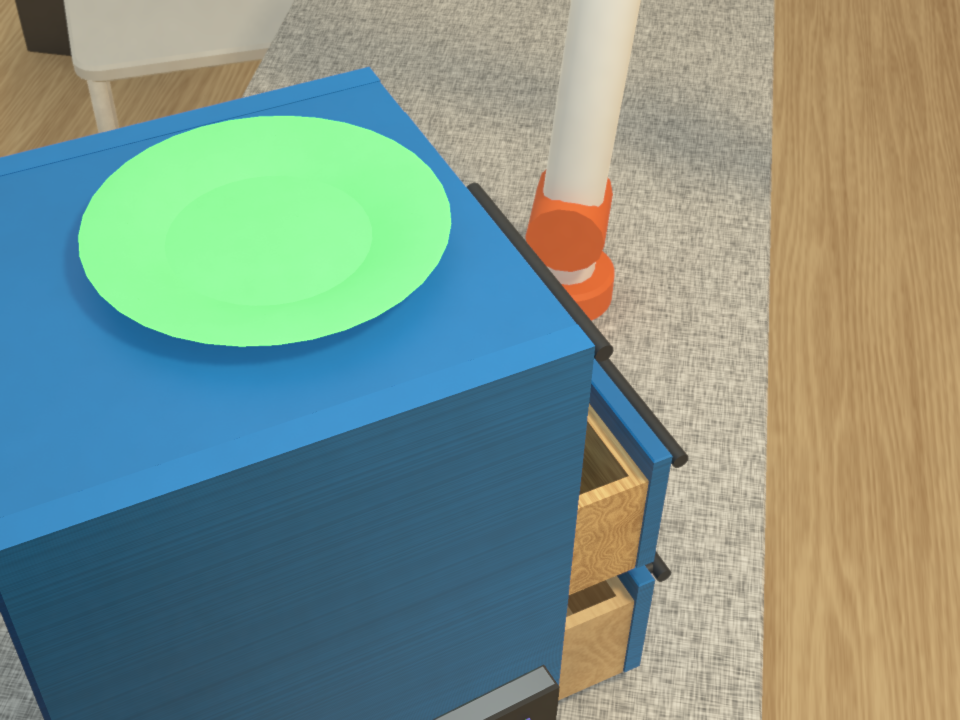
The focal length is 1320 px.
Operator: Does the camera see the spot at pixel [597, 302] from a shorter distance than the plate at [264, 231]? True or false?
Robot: false
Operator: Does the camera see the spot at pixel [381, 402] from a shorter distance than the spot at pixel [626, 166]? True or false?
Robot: true
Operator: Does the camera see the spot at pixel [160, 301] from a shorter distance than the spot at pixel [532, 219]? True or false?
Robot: true
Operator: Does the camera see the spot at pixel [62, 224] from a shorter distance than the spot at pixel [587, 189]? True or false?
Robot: true
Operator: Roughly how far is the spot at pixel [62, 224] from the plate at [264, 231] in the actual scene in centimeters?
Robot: ~10.1 centimeters
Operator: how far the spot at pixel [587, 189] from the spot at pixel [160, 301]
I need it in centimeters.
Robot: ~53.0 centimeters
